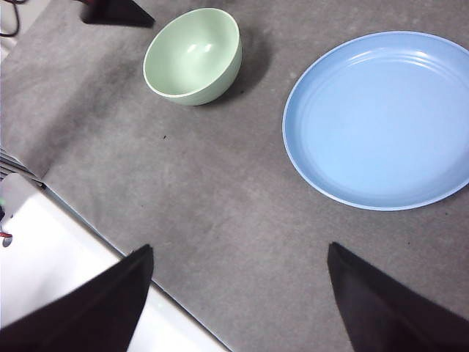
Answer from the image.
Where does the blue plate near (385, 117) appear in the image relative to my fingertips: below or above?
Above
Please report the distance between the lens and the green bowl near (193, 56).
47.4 cm
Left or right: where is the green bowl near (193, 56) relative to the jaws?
Left
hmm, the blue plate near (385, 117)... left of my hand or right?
Right
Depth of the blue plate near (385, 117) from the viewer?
35.2 cm
